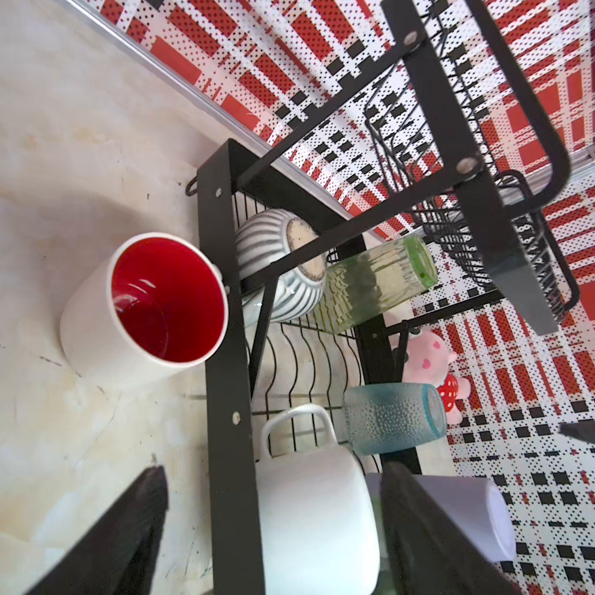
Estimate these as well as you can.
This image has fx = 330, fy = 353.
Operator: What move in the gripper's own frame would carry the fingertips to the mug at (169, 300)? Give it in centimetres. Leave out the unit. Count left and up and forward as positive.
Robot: (+8.2, -3.8, +17.6)
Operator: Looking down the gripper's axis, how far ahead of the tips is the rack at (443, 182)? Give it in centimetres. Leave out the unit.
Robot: 12.2
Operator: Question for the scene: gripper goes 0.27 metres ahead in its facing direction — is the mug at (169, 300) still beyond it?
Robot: No.
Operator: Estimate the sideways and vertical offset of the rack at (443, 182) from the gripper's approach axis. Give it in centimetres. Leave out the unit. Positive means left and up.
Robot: (-9.2, +5.7)
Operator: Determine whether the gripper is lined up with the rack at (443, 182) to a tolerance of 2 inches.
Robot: No.
